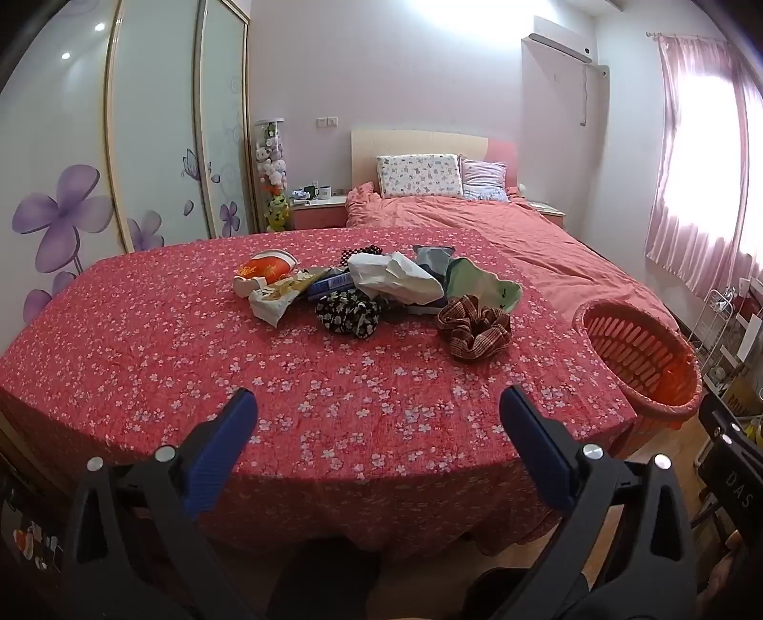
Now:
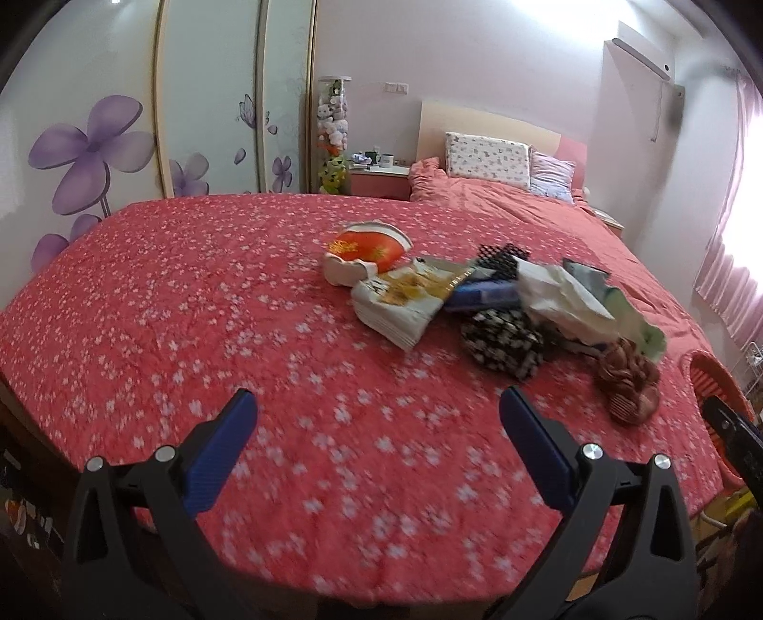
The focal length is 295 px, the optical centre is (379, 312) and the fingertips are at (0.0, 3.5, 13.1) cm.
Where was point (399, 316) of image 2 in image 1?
[271, 306]
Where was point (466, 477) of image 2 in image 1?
[306, 397]
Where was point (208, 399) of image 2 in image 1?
[161, 372]
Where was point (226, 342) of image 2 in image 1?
[173, 340]
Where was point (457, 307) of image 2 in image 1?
[314, 295]
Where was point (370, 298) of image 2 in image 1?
[257, 299]
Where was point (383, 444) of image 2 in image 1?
[256, 381]
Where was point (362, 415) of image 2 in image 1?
[247, 367]
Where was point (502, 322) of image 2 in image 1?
[337, 297]
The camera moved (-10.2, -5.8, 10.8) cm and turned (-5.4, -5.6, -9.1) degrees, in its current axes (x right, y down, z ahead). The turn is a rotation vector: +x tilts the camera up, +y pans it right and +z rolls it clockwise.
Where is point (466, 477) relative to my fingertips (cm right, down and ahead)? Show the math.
In image 1: (306, 397)
Lens distortion: too large to triangulate
Depth by eye ≈ 15.5 cm
Right of the camera ≈ 5.3 cm
Down from the camera ≈ 10.1 cm
From the fingertips = (right, down, depth) − fingertips = (5.3, 10.1, 15.5) − (0.0, 3.5, 13.1) = (5.3, 6.6, 2.4) cm
Between the fingers? no
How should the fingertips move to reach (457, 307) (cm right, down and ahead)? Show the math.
In image 1: (314, 295)
Lens distortion: small
Without the rotation = (314, 295) rotated by (5.4, 5.6, 9.1) degrees = (349, 260)
Disparity in x = 349 − 457 = -108 px
Pixels from centre = 349 − 379 = -30 px
Depth = (focal length × move right − pixels from centre × move ahead) ÷ disparity = (295 × (-10.2) − (-30) × 10.8) ÷ (-108) = (-3009 − (-324)) ÷ (-108) = -2685 ÷ (-108) = 24.9 cm
Right of the camera = (x − centre x) × depth ÷ focal length = (457 − 379) × 24.9 ÷ 295 = 6.6 cm
Down from the camera = (y − centre y) × depth ÷ focal length = (307 − 312) × 24.9 ÷ 295 = -0.4 cm
From the fingertips = (right, down, depth) − fingertips = (6.6, -0.4, 24.9) − (0.0, 3.5, 13.1) = (6.6, -3.9, 11.8) cm
Between the fingers? no
